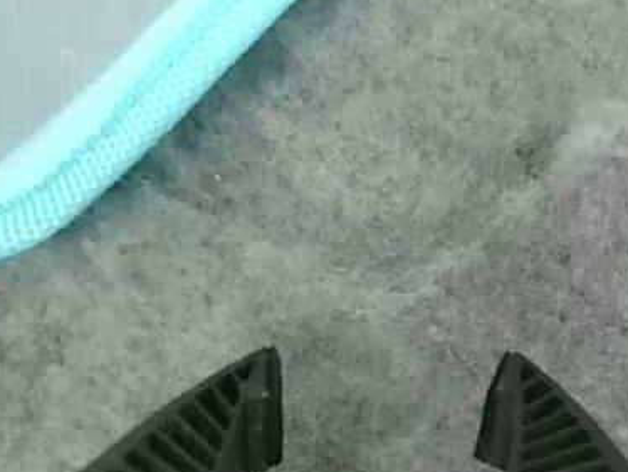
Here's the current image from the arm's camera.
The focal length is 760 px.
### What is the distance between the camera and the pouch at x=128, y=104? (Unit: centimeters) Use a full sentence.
Seen from the camera, the pouch at x=128, y=104 lies at a depth of 13.7 cm.

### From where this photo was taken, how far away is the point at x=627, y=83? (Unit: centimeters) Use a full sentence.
The point at x=627, y=83 is at a depth of 16.3 cm.

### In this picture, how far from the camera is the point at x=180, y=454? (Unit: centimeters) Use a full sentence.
The depth of the point at x=180, y=454 is 10.3 cm.

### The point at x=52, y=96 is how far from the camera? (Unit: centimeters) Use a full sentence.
From the viewpoint of this photo, the point at x=52, y=96 is 14.1 cm away.

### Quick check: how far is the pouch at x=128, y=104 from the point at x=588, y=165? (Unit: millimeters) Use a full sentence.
A string stretched from the pouch at x=128, y=104 to the point at x=588, y=165 would measure 93 mm.

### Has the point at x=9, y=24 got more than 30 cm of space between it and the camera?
No

